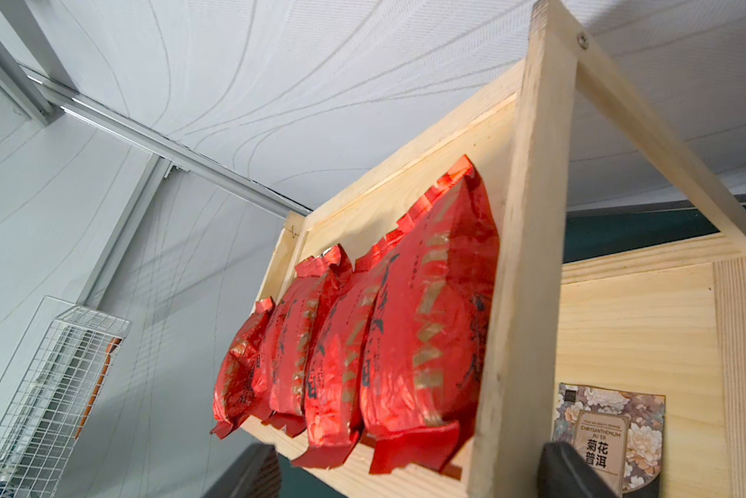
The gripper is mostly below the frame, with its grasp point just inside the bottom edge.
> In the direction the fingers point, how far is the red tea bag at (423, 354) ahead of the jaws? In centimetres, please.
Estimated 2.4 cm.
